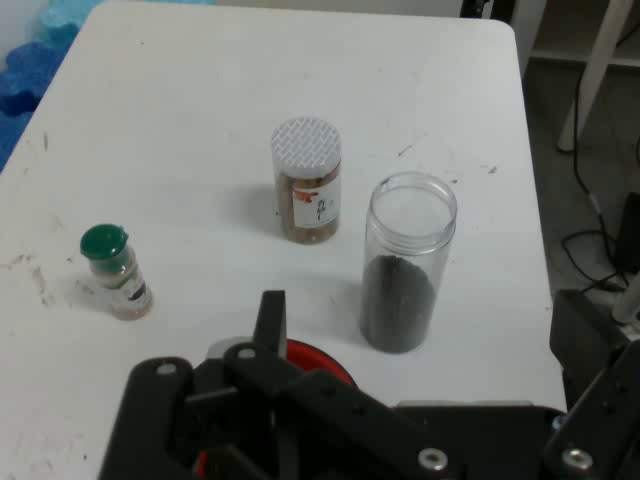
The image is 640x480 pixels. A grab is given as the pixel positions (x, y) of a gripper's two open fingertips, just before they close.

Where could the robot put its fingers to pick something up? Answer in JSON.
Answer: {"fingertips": [[80, 278], [147, 246]]}

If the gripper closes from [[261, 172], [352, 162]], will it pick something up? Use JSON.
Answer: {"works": true}

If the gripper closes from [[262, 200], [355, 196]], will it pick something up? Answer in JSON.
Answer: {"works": false, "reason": "slips"}

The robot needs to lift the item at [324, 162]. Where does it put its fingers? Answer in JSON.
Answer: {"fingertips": [[262, 167], [351, 163]]}

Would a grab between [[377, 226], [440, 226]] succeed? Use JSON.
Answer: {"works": false, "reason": "too_narrow"}

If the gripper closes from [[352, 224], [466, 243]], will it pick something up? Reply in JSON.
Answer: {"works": true}

